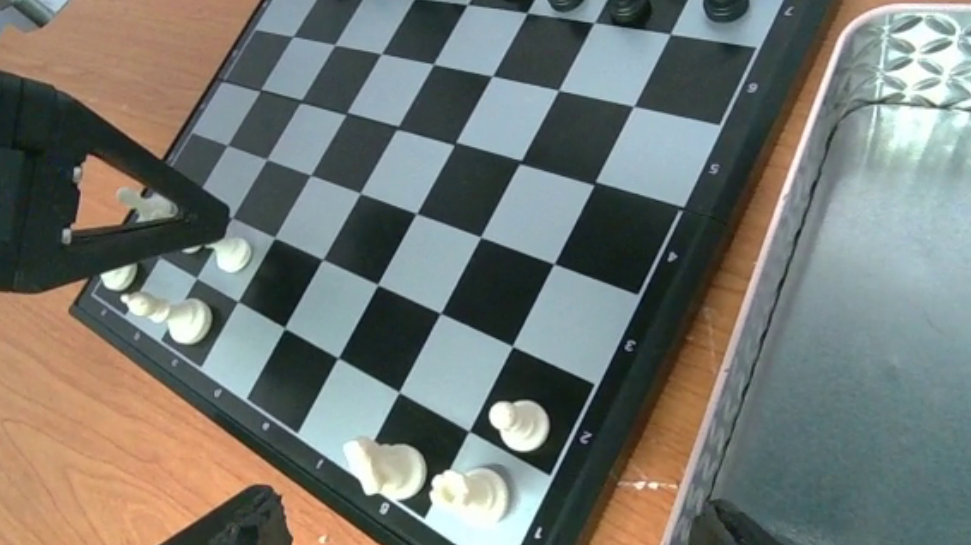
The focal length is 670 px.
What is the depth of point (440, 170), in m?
0.265
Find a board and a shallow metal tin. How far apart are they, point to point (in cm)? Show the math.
Board: pixel (482, 189), depth ≈ 25.3 cm
Shallow metal tin: pixel (925, 83), depth ≈ 19.6 cm
Gap across the image ≈ 13.3 cm
Depth gap = 25.3 − 19.6 = 5.7 cm
Distance = √(gap across the image² + depth gap²) = √(13.3² + 5.7²) = 14.5 cm
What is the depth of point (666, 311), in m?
0.209
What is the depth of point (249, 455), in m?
0.277
